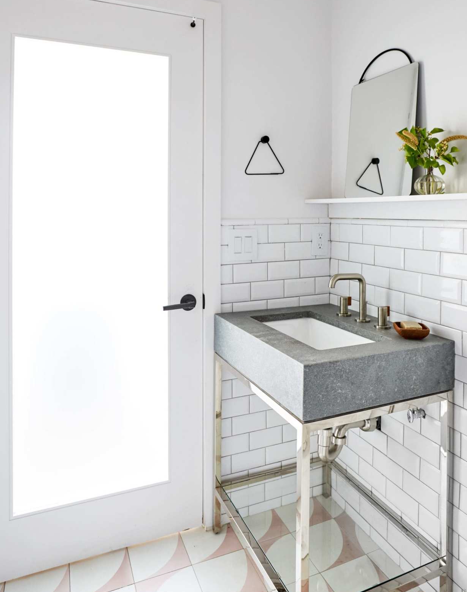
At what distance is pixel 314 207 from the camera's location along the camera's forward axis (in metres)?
2.09

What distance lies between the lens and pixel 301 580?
134cm

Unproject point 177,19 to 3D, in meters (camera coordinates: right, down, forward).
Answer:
(-0.22, -1.07, 1.75)

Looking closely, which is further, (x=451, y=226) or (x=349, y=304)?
(x=349, y=304)

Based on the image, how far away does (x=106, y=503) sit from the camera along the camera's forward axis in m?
1.86

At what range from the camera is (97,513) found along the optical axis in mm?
1852

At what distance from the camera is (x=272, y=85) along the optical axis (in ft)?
6.41

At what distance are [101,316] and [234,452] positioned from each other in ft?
2.78

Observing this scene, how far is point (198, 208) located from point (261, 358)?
0.70 metres

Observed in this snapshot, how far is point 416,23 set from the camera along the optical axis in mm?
1576

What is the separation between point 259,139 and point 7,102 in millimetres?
970

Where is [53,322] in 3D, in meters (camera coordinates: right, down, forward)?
(-0.67, 0.10, 1.72)

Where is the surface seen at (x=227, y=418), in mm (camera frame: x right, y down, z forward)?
(-25, 535, 2024)

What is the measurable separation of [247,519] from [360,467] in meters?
0.55

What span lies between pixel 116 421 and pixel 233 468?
58 cm

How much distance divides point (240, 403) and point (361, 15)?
172 cm

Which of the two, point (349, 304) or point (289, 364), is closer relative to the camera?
point (289, 364)

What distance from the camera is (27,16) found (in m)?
1.57

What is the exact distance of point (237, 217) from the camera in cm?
195

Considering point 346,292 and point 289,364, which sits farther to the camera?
point 346,292

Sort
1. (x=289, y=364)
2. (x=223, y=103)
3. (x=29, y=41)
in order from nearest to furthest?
(x=289, y=364) → (x=29, y=41) → (x=223, y=103)

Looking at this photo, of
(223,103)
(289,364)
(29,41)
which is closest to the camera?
(289,364)

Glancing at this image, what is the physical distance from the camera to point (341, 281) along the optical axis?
207 cm
